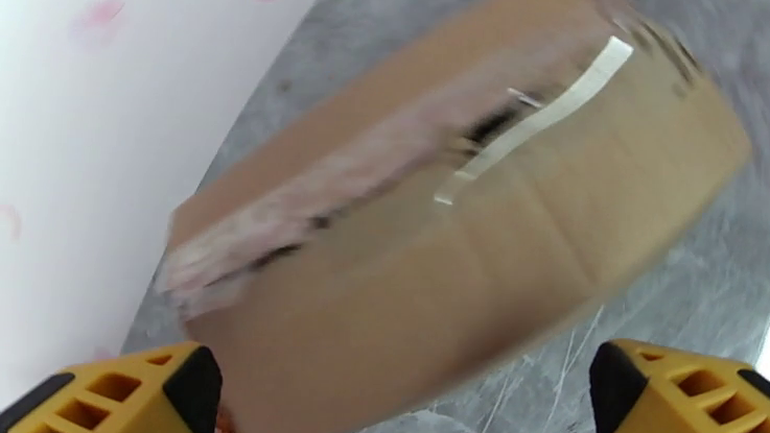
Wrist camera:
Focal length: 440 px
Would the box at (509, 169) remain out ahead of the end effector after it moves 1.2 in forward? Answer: Yes.
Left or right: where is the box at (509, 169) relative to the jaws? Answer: right
